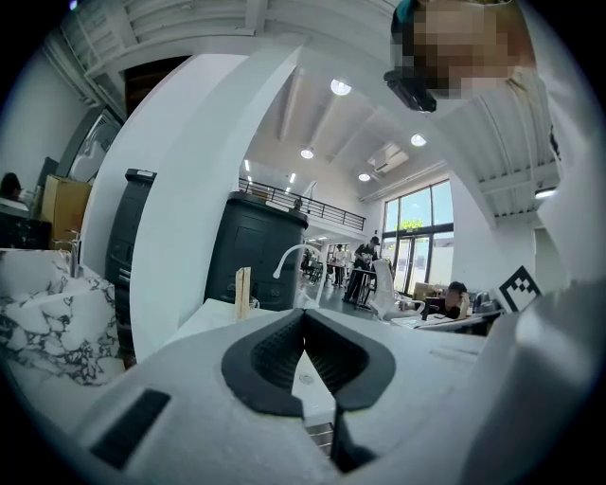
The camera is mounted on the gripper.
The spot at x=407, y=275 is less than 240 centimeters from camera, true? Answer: No.
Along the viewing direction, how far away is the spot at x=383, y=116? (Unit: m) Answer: 3.347 meters.
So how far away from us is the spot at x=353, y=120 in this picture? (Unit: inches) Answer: 153.6 inches.
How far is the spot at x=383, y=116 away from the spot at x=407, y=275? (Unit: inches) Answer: 215.7 inches.
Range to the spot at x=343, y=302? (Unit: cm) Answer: 282.0 centimeters.
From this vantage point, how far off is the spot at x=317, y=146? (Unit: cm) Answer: 538.0 centimeters.
